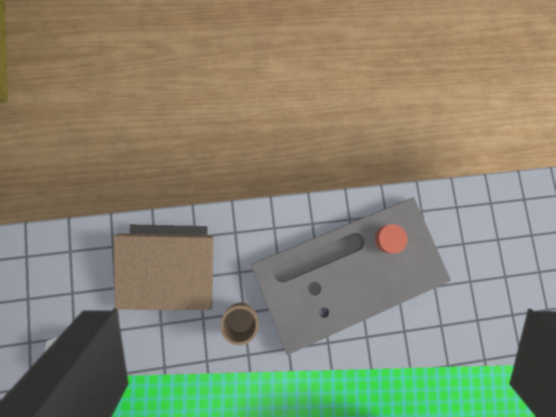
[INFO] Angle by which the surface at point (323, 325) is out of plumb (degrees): 90
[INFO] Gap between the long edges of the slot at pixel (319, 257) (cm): 2
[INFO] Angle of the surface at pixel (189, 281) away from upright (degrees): 75
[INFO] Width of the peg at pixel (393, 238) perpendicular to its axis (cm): 3
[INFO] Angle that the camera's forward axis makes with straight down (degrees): 9
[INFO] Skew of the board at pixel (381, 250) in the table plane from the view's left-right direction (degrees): 22
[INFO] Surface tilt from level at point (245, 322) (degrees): 1
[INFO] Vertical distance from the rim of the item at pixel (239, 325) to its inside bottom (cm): 3
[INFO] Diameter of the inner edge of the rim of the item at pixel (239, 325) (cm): 3
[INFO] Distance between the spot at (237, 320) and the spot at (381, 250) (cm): 16
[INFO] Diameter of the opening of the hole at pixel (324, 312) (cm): 1
